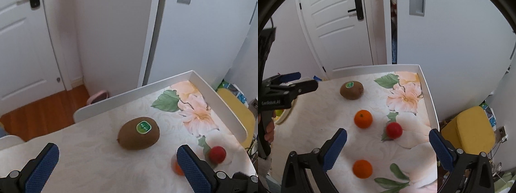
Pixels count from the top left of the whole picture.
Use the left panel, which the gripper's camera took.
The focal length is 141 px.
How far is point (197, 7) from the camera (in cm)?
23.8
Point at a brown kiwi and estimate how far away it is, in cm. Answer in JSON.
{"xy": [139, 133], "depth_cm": 19.0}
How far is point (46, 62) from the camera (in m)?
0.952
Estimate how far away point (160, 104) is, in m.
0.263
